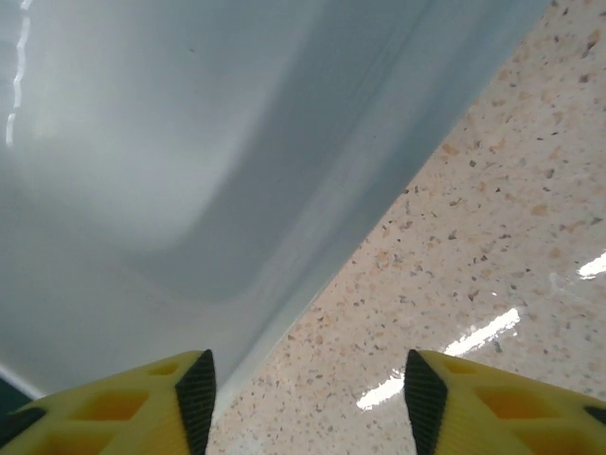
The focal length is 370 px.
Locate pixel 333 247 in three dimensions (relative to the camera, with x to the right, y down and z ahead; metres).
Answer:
(0.012, 0.007, 0.151)

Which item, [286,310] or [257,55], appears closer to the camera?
[257,55]

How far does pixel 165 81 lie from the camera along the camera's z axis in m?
0.144

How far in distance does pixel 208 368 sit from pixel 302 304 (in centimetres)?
8.2

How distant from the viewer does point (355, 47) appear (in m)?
0.121

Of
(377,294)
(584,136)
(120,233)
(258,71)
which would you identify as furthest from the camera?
(120,233)

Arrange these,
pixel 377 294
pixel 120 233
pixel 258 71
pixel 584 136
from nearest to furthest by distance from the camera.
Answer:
pixel 584 136 → pixel 258 71 → pixel 377 294 → pixel 120 233

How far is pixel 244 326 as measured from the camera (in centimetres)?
18.0

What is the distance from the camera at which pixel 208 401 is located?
3.44 inches

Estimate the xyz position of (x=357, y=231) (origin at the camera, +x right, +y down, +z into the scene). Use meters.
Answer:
(0.021, 0.000, 0.145)

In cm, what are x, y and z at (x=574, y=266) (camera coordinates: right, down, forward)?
(9.4, 1.2, 12.7)

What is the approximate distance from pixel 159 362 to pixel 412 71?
0.365ft

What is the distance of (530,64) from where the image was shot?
0.359 feet

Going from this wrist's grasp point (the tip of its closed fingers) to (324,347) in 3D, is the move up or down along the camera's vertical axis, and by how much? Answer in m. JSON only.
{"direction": "down", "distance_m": 0.019}

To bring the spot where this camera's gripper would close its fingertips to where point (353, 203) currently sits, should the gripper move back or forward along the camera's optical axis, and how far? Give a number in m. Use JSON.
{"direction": "forward", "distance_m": 0.048}

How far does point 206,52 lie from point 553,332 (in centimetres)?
16.6

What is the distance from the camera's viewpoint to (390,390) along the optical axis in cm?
17.0

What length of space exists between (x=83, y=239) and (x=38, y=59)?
8.4 centimetres

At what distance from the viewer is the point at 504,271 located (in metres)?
0.135

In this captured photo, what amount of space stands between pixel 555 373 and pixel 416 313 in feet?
0.189

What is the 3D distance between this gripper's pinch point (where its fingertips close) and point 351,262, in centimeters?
6.5

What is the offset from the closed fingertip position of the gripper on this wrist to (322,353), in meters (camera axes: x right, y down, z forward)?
(0.007, 0.022, 0.080)

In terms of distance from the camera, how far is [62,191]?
7.09 inches

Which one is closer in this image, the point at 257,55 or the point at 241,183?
the point at 257,55

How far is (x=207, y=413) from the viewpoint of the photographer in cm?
8.7

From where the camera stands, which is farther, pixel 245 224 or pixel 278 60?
pixel 245 224

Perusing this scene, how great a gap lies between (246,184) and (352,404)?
11.7 cm
